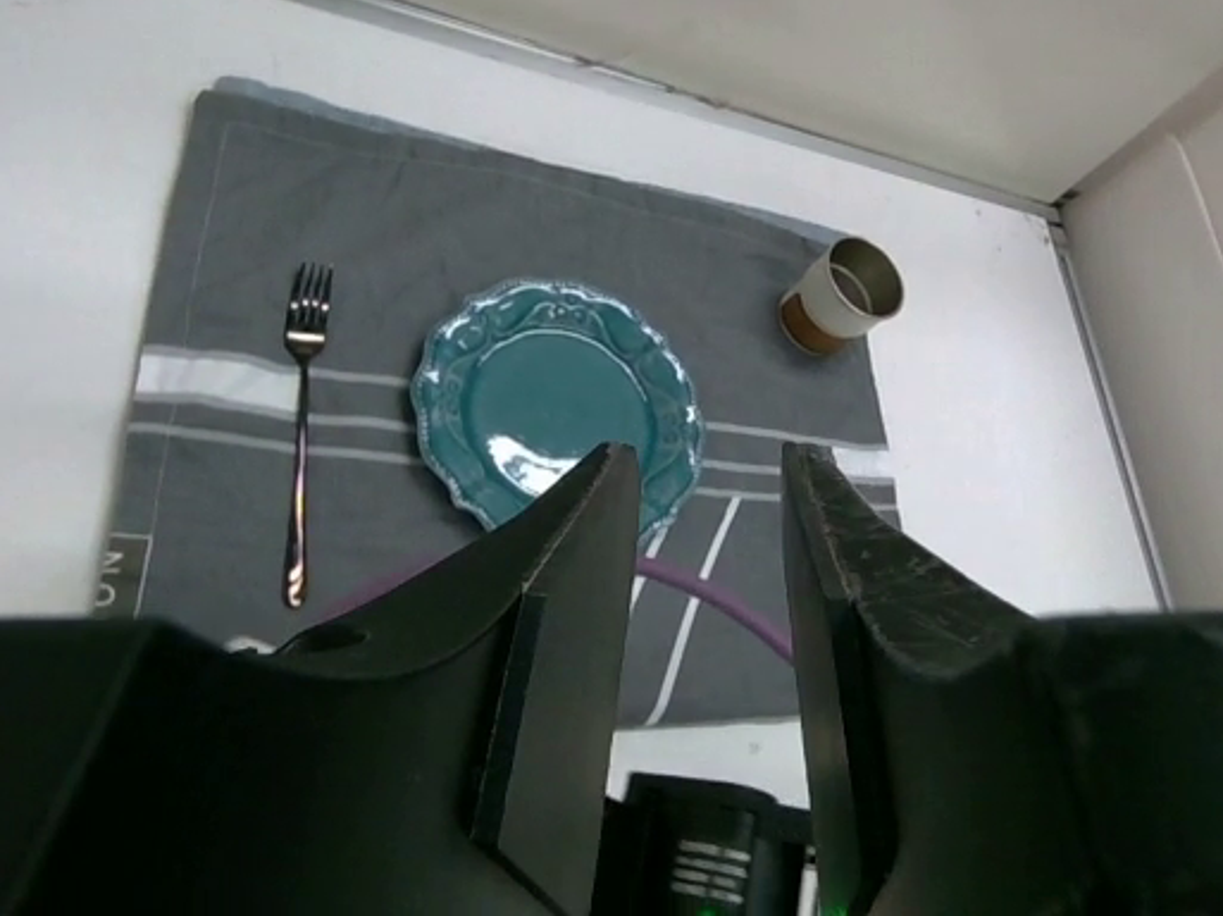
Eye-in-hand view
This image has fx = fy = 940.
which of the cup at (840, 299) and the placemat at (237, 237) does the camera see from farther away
The cup.
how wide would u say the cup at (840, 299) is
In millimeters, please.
Around 72mm.
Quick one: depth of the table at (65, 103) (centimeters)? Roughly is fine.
Around 56cm.
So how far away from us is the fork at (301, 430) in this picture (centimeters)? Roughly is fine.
Around 55cm.
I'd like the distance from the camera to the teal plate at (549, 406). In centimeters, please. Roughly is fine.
Around 64cm.
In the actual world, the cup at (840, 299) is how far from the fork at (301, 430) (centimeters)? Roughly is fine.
Around 40cm.
